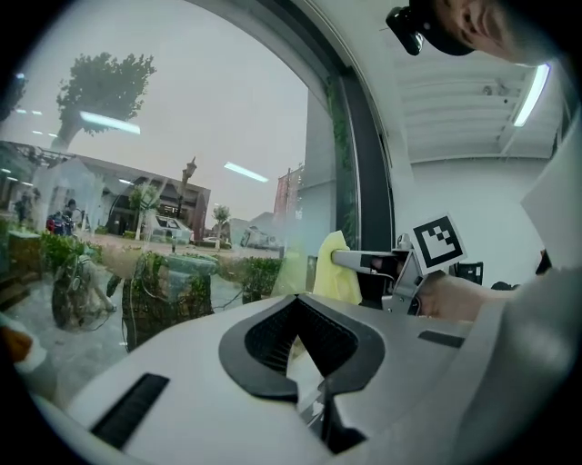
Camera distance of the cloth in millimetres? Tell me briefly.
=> About 223mm.
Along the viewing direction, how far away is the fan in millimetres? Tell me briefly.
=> I can't find the fan in this picture.
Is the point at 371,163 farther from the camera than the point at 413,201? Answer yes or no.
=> No.
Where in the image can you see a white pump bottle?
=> The camera can't see the white pump bottle from here.
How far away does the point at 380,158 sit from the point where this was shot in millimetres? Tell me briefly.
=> 512mm or so.
